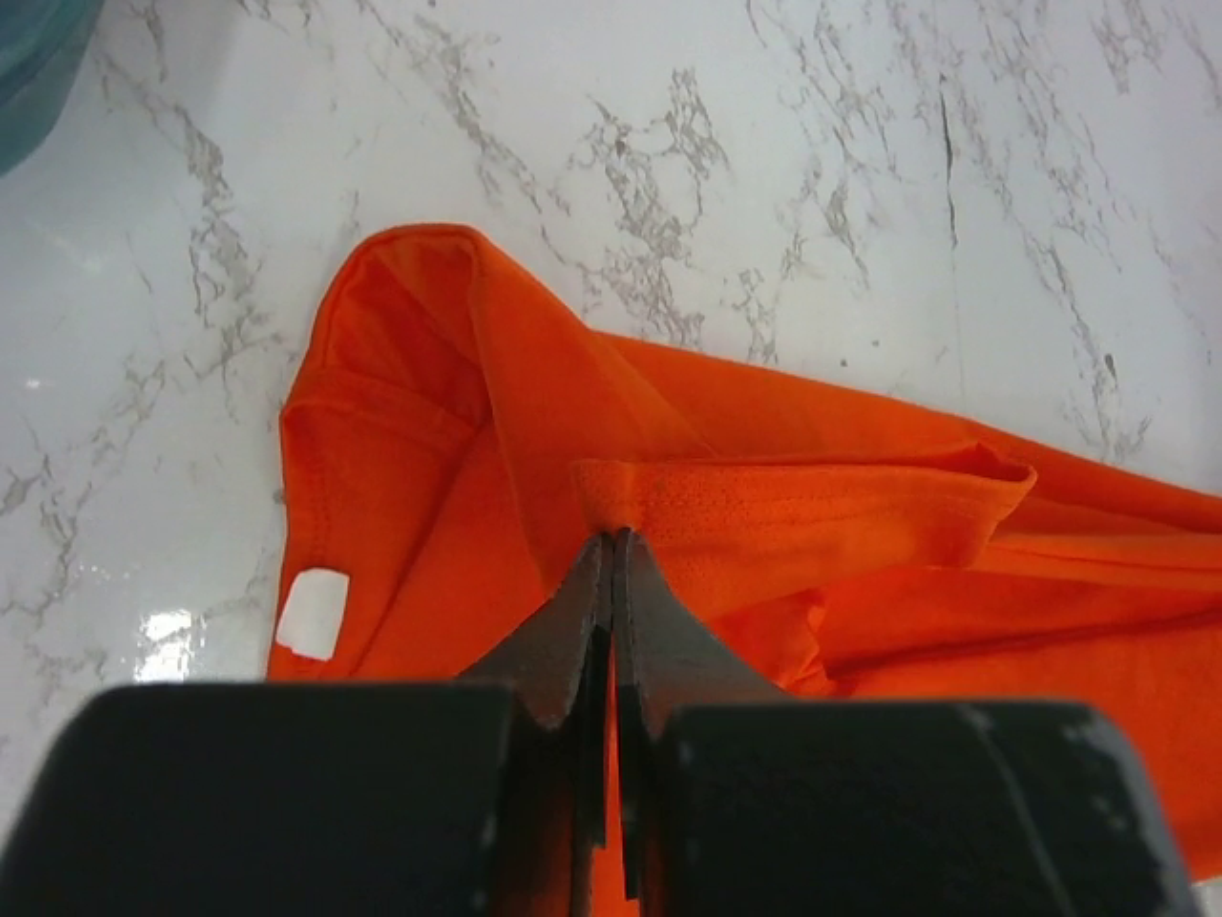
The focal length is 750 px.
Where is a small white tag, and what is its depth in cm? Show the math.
Location: (312, 616)
Endpoints: (301, 656), (323, 570)
Size in pixels = √((323 - 301)² + (656 - 570)²) = 89 px
Real size ≈ 2.6 cm
Distance from the camera = focal length × real size / size in pixels = 750 × 2.6 / 89 = 21.9 cm
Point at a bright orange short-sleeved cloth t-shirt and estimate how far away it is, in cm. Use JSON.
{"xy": [875, 545], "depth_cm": 23.5}
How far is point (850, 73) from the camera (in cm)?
37.0
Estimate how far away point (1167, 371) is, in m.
0.428
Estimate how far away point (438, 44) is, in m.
0.287
